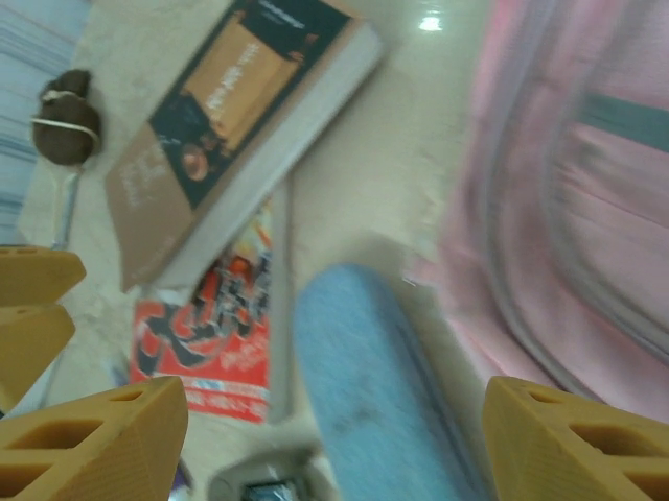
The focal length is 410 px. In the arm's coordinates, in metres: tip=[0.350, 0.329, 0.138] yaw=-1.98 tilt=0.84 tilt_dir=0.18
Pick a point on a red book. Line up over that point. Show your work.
Red book: pixel (209, 334)
Going straight down, the gripper lands at: (472, 369)
Offset right in the picture ≈ -0.163 m
Offset up in the picture ≈ 0.018 m
Picture right, in the arm's axes = (cos(yaw), sin(yaw)) = (cos(-1.98), sin(-1.98)) = (-0.398, -0.917)
Picture up, in the arm's axes = (-sin(yaw), cos(yaw)) = (0.917, -0.398)
Move = offset right × picture right + offset up × picture up = -0.163 × (-0.398, -0.917) + 0.018 × (0.917, -0.398) = (0.081, 0.142) m
Goal = tip + move = (0.350, 0.329) + (0.081, 0.142) = (0.431, 0.471) m
Length of the move = √(0.081² + 0.142²) = 0.163 m
Lined up already (within 0.02 m)? 0.163 ≥ 0.02, so no
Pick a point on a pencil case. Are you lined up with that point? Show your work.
Pencil case: pixel (366, 386)
Going straight down, the gripper lands at: (472, 369)
Offset right in the picture ≈ -0.038 m
Offset up in the picture ≈ -0.006 m
Picture right, in the arm's axes = (cos(yaw), sin(yaw)) = (cos(-1.98), sin(-1.98)) = (-0.398, -0.917)
Picture up, in the arm's axes = (-sin(yaw), cos(yaw)) = (0.917, -0.398)
Move = offset right × picture right + offset up × picture up = -0.038 × (-0.398, -0.917) + (-0.006) × (0.917, -0.398) = (0.010, 0.037) m
Goal = tip + move = (0.350, 0.329) + (0.010, 0.037) = (0.360, 0.366) m
Length of the move = √(0.010² + 0.037²) = 0.038 m
Lined up (within 0.02 m)? 0.038 ≥ 0.02, so no
